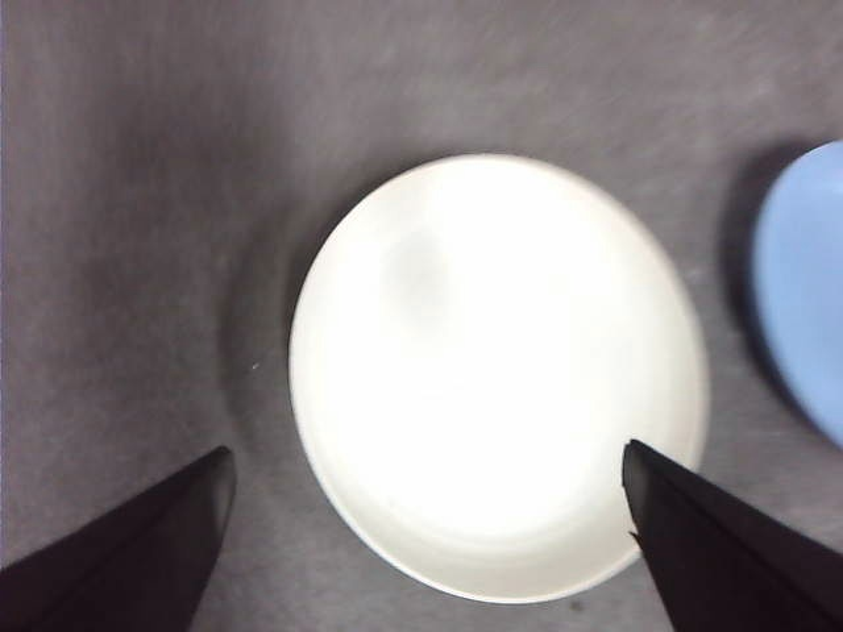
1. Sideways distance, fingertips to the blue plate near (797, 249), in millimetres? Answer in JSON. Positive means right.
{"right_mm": 222}
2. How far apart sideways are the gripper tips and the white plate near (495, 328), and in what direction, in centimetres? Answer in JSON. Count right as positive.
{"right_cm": 3.2}
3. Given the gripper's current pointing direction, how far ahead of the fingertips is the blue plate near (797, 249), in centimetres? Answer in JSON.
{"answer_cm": 25.2}
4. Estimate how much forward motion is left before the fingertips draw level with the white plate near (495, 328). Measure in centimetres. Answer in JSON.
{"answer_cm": 17.6}
